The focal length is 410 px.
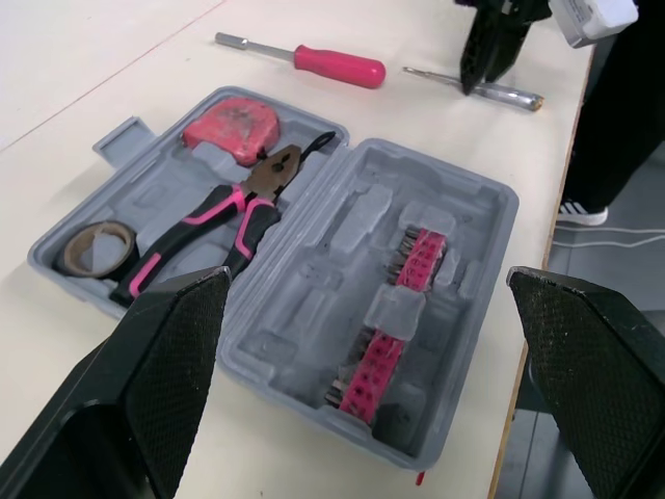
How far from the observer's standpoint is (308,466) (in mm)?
198

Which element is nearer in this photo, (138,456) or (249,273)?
(138,456)

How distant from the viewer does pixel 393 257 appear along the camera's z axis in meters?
0.259

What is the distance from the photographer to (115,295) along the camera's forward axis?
22.6cm

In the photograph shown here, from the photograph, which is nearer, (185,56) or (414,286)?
(414,286)

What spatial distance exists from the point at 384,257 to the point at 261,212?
0.274ft

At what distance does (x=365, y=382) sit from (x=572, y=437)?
0.137m

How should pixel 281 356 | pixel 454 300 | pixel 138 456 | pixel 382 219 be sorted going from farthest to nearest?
1. pixel 382 219
2. pixel 454 300
3. pixel 281 356
4. pixel 138 456

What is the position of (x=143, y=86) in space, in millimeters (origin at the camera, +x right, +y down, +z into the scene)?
(-168, -146, 362)

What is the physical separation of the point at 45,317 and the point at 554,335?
0.842 feet

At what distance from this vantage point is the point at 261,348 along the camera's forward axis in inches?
8.61

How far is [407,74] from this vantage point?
1.306 feet

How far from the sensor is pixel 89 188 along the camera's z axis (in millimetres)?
291

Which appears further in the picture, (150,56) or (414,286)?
(150,56)

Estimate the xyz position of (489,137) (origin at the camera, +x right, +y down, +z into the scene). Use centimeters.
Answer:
(13.4, -9.7, 35.2)

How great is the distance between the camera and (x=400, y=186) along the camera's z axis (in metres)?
0.296

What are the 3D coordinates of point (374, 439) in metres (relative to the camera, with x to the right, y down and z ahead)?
(0.019, 0.087, 0.189)

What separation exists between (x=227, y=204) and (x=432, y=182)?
146mm

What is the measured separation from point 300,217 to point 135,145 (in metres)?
0.130

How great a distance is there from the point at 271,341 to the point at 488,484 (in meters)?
0.130

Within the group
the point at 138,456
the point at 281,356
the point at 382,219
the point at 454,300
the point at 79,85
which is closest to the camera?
the point at 138,456

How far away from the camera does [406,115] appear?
1.183ft

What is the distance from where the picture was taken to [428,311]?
0.788 ft
